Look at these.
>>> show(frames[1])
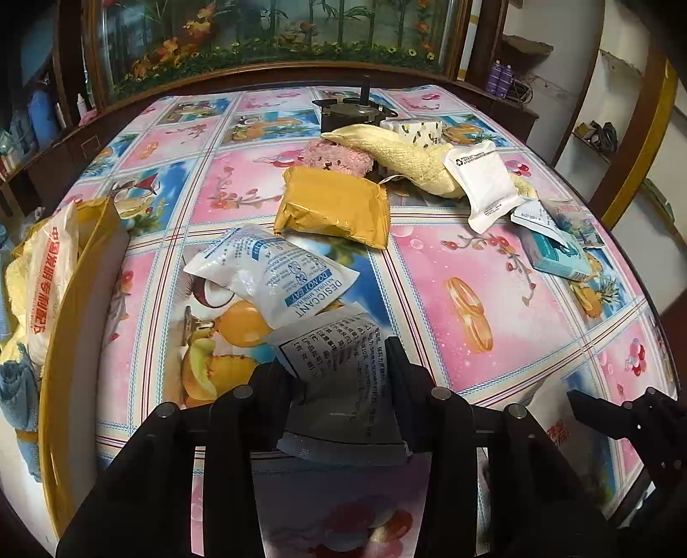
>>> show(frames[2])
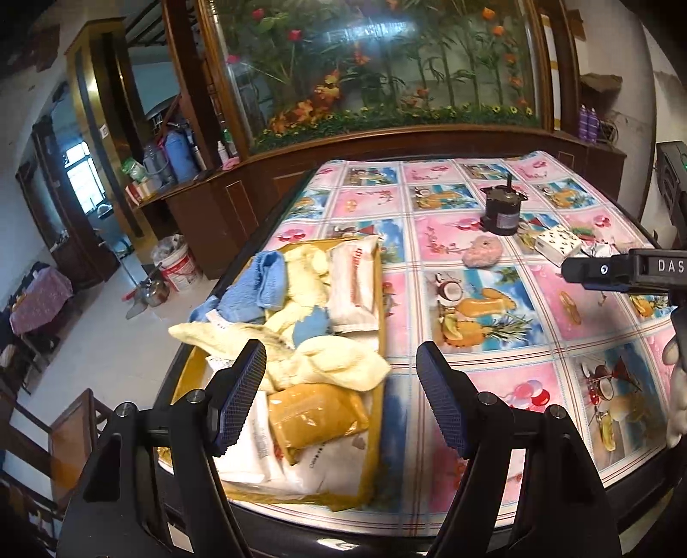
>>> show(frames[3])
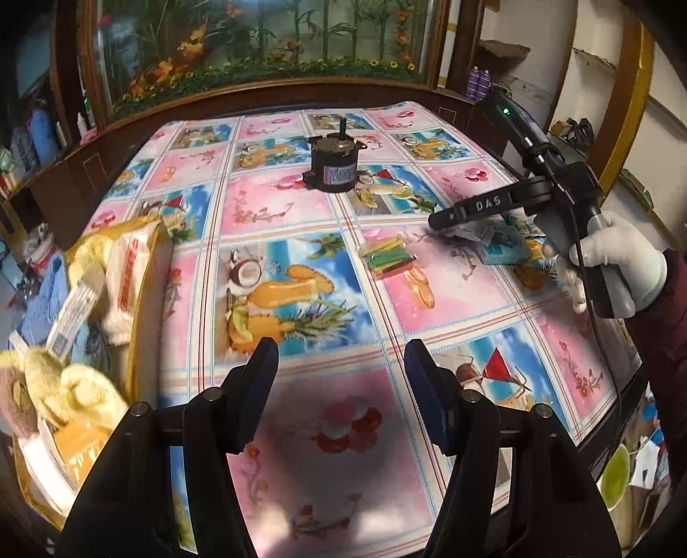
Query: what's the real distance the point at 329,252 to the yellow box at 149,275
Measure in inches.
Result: 6.5
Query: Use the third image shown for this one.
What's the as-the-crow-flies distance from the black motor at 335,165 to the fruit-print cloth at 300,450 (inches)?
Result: 10.9
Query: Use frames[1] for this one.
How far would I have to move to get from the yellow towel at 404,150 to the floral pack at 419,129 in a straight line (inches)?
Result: 1.7
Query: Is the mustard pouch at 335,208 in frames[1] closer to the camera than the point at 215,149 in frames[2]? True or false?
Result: true
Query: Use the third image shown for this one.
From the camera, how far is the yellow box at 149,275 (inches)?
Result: 6.8
